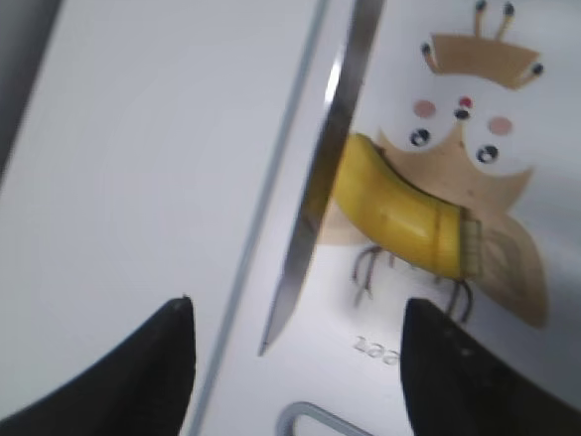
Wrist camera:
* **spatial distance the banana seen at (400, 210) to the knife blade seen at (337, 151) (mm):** 51
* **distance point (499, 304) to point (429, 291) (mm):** 35
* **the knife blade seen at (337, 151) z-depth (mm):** 271
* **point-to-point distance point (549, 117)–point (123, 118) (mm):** 267
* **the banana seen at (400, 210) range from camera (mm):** 247
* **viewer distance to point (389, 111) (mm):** 277
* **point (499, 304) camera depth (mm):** 257
